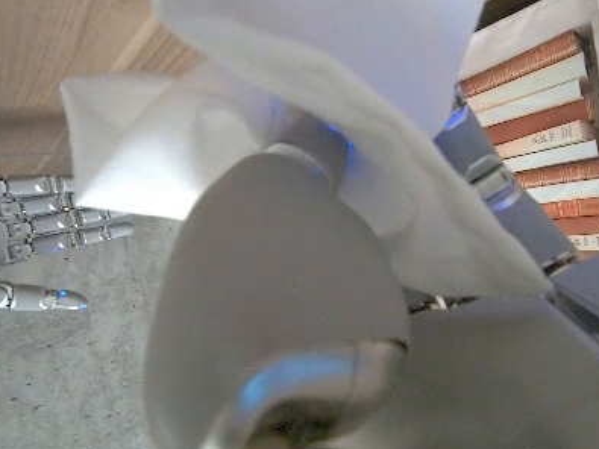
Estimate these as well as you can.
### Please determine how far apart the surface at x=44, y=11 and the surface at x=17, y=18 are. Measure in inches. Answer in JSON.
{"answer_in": 0.8}

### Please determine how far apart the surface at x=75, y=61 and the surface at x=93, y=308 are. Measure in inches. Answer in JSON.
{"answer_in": 24.8}

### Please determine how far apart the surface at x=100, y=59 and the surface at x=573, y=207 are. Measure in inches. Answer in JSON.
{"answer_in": 18.9}

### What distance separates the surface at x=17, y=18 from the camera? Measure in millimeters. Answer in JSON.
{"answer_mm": 259}

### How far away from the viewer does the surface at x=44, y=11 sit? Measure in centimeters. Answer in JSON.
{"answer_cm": 25.7}

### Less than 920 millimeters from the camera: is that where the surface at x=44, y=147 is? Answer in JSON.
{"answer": true}

